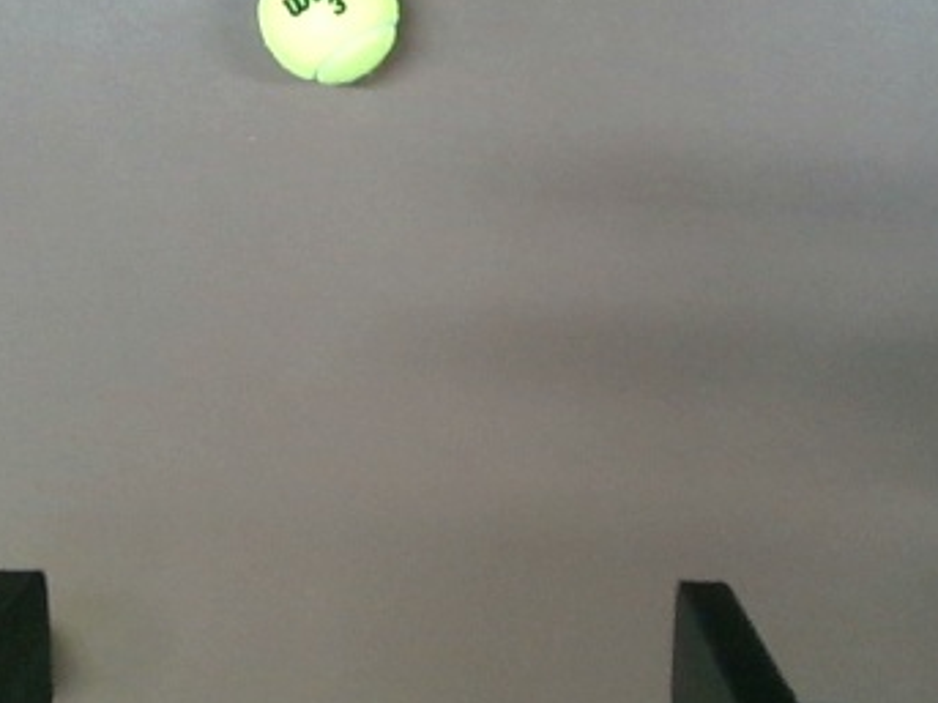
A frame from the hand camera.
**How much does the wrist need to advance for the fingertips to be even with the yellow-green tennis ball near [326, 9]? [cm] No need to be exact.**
35 centimetres more.

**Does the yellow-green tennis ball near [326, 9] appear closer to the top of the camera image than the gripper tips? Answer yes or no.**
Yes.

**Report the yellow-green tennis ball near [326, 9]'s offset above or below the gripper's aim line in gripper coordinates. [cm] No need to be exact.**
It's 14 centimetres up.

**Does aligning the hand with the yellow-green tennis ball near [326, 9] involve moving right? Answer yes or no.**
No

